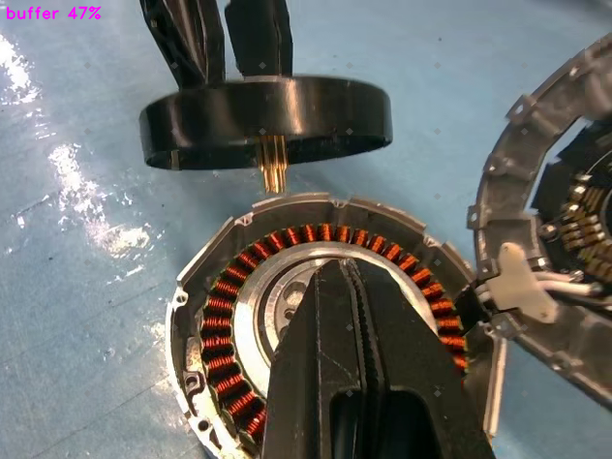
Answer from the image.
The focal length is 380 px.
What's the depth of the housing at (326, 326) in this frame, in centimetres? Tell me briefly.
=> About 7.1cm from the camera.
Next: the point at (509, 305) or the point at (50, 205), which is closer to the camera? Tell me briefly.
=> Closer: the point at (509, 305)
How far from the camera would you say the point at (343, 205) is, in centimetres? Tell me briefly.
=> About 13.5cm.
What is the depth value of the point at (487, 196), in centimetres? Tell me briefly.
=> Estimated at 11.7cm.
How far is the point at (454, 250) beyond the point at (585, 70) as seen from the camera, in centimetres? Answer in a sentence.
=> It's 2.9cm farther away.
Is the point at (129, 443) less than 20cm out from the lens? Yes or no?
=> yes
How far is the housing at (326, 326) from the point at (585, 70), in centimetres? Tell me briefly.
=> Roughly 9.0cm.
